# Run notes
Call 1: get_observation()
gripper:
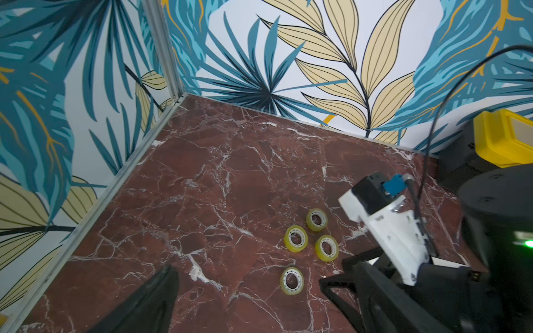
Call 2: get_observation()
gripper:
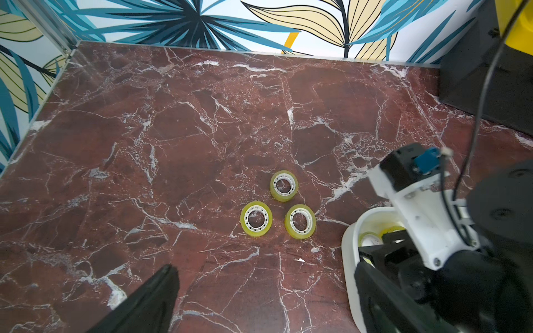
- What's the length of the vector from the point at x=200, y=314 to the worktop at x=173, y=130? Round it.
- About 28 cm
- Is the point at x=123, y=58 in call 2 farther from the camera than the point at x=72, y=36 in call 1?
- Yes
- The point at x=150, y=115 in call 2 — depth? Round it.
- About 35 cm
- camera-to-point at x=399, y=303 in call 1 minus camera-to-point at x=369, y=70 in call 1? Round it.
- About -43 cm
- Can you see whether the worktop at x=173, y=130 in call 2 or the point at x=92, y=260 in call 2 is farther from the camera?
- The worktop at x=173, y=130 in call 2
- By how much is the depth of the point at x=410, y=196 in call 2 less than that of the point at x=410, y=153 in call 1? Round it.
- 44 cm
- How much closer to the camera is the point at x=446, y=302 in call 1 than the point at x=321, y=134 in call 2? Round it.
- 22 cm
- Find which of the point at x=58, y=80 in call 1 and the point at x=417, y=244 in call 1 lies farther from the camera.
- The point at x=58, y=80 in call 1
